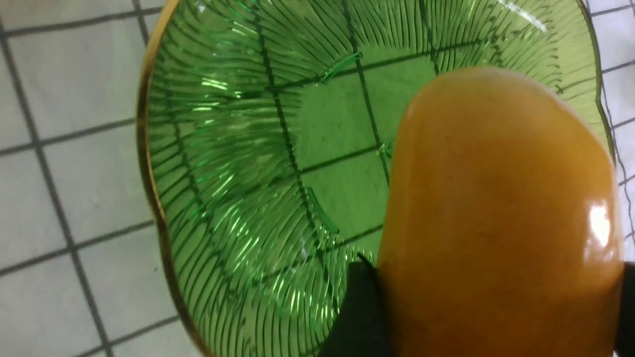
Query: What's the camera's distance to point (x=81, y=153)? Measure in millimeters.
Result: 211 mm.
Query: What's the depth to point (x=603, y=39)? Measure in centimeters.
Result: 35.7 cm.
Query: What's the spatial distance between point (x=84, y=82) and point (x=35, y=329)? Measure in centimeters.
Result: 11.5 cm.
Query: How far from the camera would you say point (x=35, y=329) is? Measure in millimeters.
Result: 201 mm.
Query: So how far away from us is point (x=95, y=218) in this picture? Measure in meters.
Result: 0.213 m.
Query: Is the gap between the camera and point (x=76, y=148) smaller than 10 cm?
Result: No.
